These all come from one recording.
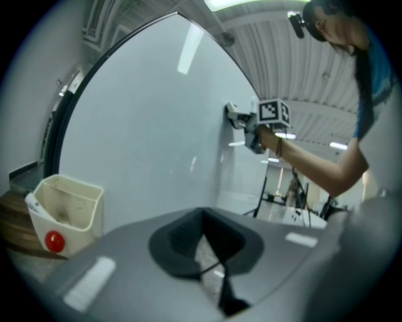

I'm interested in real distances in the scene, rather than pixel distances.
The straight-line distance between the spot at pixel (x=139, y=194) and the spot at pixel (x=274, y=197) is 643.8 centimeters.
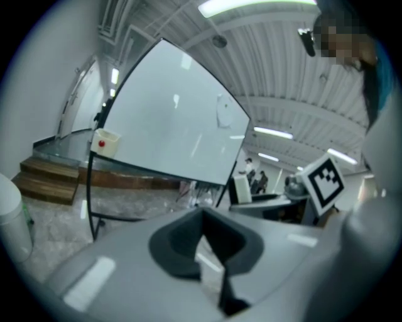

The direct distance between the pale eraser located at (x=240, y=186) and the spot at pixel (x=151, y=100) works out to 64.8 centimeters.
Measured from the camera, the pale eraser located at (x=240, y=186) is 16.2 centimeters away.
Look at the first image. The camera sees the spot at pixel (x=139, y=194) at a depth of 19.6 centimeters.
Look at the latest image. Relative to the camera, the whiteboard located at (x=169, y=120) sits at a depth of 57.9 centimeters.
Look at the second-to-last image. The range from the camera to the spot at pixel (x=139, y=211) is 19.6 centimeters.
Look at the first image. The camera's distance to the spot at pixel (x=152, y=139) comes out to 20.7 centimeters.
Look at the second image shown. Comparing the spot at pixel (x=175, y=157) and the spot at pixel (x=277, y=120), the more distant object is the spot at pixel (x=277, y=120).
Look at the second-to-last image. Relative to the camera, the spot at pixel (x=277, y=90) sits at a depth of 135.1 centimeters.
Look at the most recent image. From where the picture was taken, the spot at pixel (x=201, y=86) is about 63.3 centimeters away.
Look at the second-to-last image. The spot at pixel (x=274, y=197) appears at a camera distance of 449.9 centimeters.
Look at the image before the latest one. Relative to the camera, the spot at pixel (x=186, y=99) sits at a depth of 24.9 centimeters.
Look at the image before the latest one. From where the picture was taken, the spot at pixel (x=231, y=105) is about 32.1 centimeters away.
